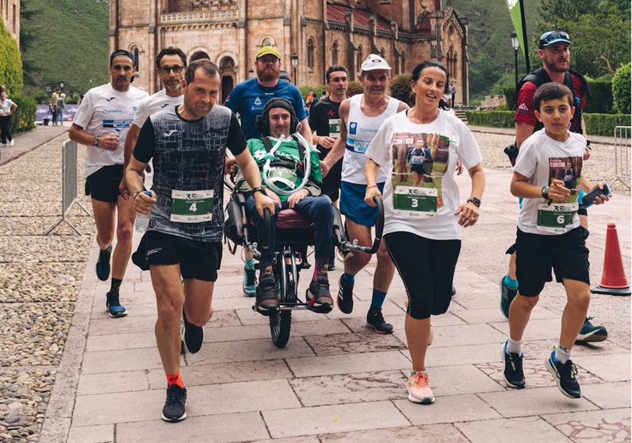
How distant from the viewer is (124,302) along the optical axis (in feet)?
29.4

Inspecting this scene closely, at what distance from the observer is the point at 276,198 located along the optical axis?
7.09m

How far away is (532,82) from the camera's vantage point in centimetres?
706

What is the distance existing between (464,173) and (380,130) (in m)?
19.3

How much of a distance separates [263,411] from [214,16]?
7004 cm

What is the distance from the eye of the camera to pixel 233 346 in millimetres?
7305

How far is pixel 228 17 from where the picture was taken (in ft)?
240

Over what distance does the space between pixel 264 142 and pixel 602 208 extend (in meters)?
9.77

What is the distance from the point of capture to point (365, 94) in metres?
7.88

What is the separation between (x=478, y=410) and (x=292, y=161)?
2543 millimetres

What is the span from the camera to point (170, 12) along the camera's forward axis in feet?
248

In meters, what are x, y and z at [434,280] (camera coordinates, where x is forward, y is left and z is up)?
(6.09, -0.71, -0.35)

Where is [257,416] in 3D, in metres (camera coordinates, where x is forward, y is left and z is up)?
(5.60, 0.32, -1.07)

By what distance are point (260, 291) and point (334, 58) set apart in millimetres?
72039

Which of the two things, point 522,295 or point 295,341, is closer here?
point 522,295

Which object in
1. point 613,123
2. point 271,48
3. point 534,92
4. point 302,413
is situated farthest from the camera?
point 613,123

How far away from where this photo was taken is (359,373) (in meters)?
6.46

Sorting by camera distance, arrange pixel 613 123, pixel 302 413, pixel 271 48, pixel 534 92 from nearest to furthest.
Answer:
pixel 302 413 → pixel 534 92 → pixel 271 48 → pixel 613 123

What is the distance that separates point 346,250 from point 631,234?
688 centimetres

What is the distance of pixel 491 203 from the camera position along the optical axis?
684 inches

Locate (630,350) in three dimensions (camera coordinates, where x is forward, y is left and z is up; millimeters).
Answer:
(6973, -2144, -879)

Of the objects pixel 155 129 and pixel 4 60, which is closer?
pixel 155 129

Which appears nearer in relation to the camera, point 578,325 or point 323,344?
point 578,325
